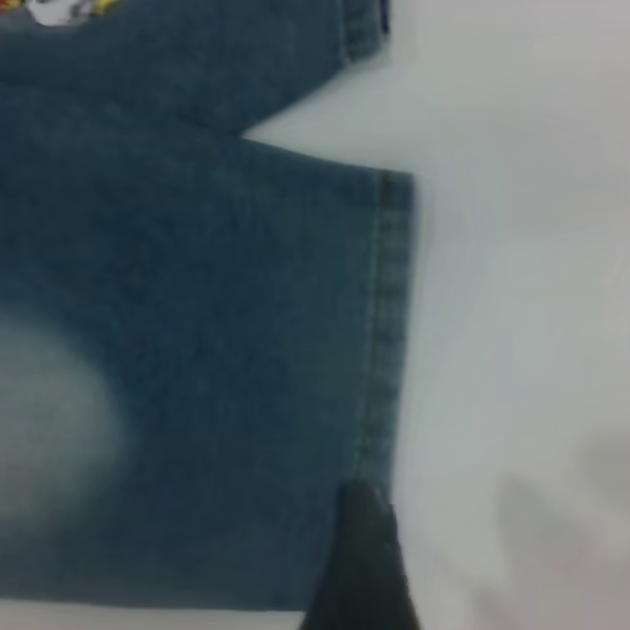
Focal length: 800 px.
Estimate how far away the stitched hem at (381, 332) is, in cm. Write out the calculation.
Real span: about 1.5 cm
Edges: (367, 332), (404, 334)
Span in the image = sqrt((404 - 367)^2 + (334 - 332)^2) = 37 px
Depth = focal length * real span / span in the image = 800 * 1.5 / 37 = 32.4 cm
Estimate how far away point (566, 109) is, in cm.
32.9
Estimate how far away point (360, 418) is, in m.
0.324
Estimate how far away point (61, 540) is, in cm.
34.4
